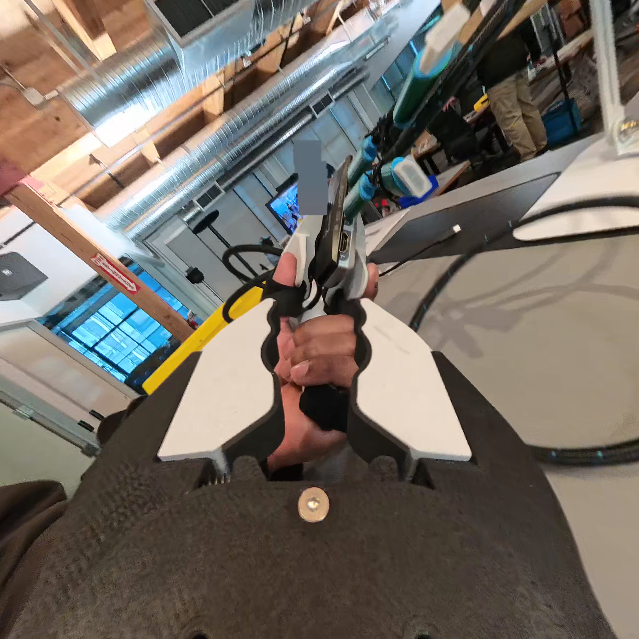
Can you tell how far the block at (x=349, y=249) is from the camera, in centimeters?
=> 18.8 cm
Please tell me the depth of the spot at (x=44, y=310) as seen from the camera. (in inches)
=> 136.0 in
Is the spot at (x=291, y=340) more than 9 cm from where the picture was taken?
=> yes
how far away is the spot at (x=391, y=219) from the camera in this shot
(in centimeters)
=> 60.3 cm
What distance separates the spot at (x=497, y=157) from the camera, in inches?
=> 143.2 in
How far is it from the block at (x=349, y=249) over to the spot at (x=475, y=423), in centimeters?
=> 14.2 cm
